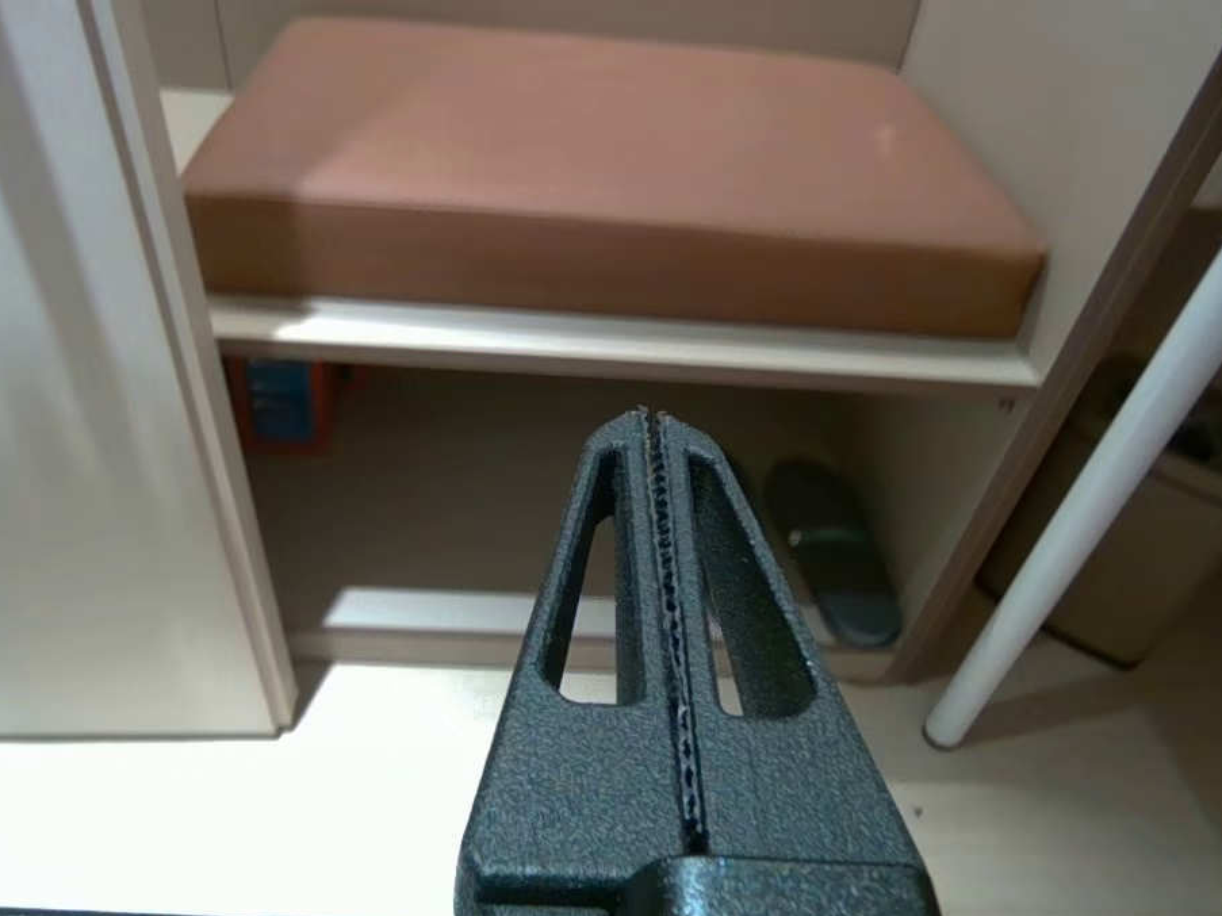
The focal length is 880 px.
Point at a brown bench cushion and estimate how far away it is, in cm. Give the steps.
Pixel: (436, 164)
Endpoints: (199, 149), (1004, 197)
Apparent size = sqrt((1004 - 199)^2 + (197 - 149)^2) = 806 px
Real size ≈ 67.8 cm
Distance = focal length * real size / apparent size = 880 * 67.8 / 806 = 74.0 cm
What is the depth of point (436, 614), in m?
0.96
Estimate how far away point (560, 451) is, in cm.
114.3
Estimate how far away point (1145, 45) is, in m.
0.60
